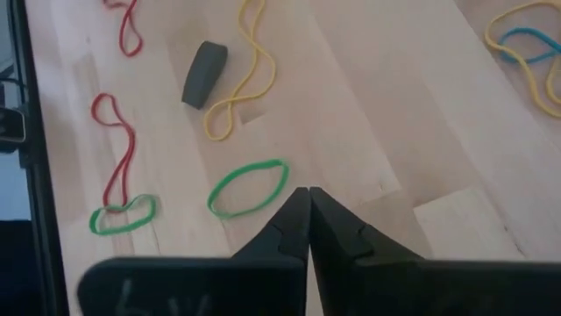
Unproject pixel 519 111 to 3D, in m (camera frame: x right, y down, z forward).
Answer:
(0.158, -0.030, 0.185)

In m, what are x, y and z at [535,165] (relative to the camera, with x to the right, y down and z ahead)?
(0.161, 0.006, 0.178)

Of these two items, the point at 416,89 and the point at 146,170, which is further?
the point at 146,170

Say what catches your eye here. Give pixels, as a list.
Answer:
- green oval rubber band (248, 187)

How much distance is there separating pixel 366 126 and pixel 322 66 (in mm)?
63

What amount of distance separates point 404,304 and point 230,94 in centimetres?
23.6

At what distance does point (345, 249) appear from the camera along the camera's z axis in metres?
0.066

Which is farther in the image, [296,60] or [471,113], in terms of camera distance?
[296,60]

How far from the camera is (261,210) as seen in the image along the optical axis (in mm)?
229

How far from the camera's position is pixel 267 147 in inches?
9.33

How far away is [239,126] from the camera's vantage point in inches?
9.77

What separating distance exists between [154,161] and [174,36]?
130 millimetres

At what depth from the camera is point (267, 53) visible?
0.251 metres

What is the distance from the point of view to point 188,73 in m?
0.277

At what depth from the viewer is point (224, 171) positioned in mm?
245

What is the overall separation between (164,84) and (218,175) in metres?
0.114

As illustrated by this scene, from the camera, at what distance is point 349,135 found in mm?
218
